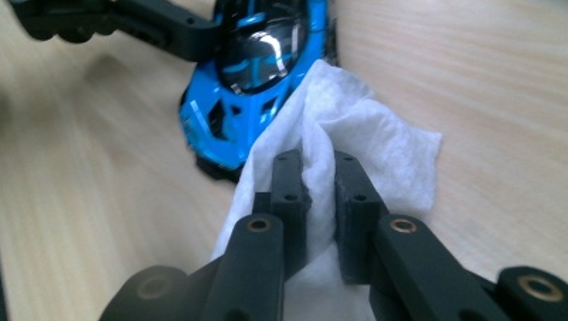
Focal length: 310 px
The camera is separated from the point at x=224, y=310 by 4.6cm.
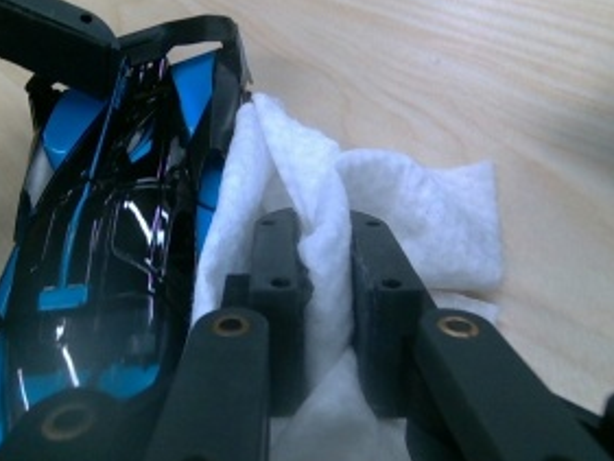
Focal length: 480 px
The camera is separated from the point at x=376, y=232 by 8.7cm.
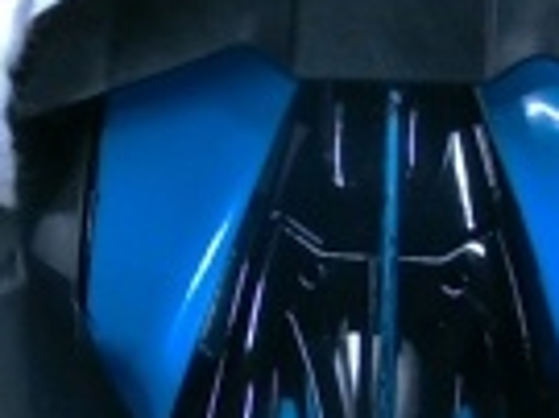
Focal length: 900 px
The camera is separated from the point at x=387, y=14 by 7.1cm.
